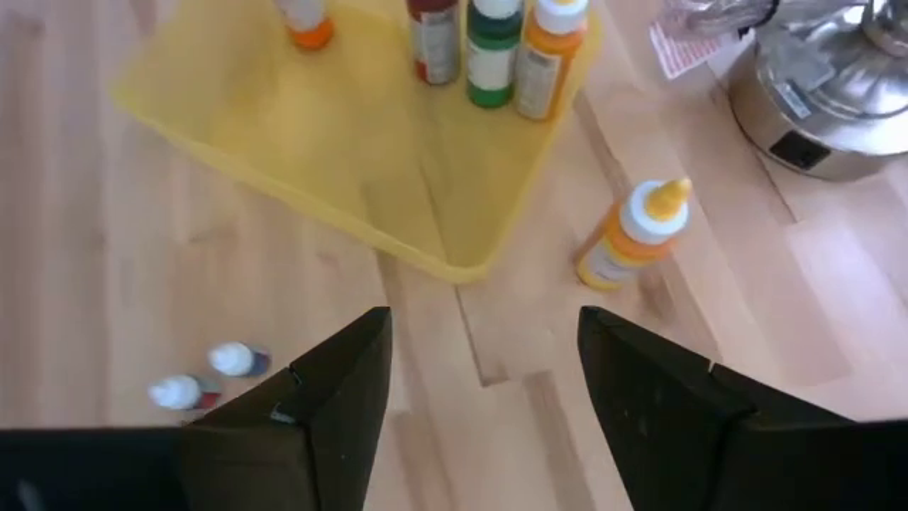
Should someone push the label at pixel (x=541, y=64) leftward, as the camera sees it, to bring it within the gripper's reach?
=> yes
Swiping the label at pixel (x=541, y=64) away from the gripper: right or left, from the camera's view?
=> right
